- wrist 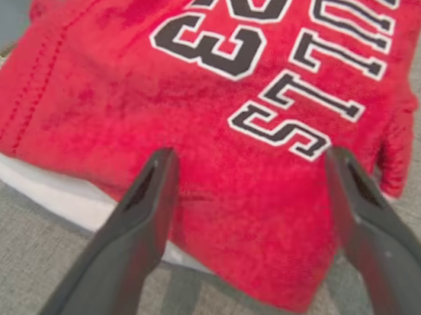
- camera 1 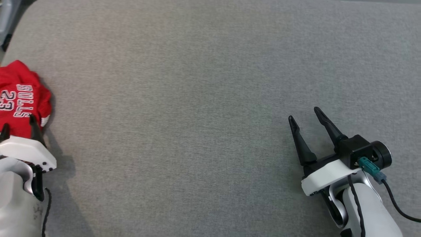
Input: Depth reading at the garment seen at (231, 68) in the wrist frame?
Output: 97 millimetres
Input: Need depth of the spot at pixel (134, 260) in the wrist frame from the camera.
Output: 76 millimetres
